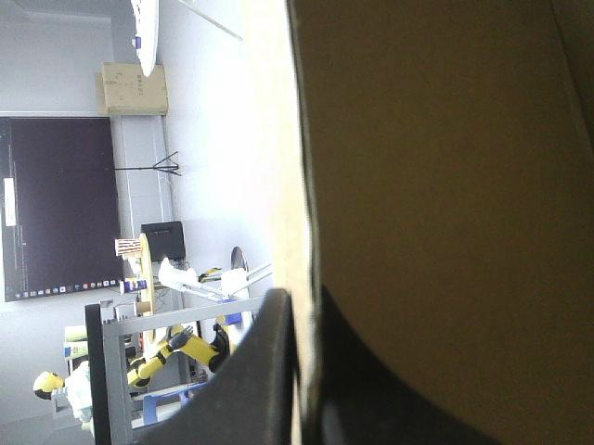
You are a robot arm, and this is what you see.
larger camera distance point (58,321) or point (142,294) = Point (58,321)
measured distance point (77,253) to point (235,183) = 2.5 meters
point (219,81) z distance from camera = 3.6 meters
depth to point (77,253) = 4.9 meters
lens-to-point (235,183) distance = 3.4 meters
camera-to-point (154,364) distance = 3.0 meters
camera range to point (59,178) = 5.0 meters
